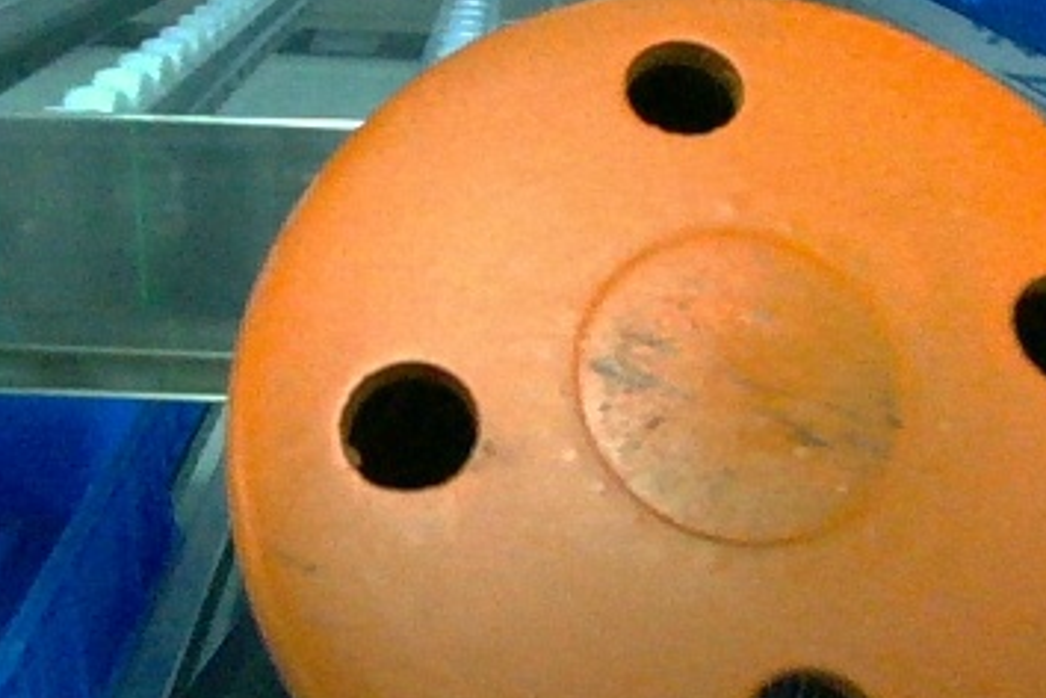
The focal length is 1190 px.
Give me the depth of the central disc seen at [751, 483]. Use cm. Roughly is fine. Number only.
7
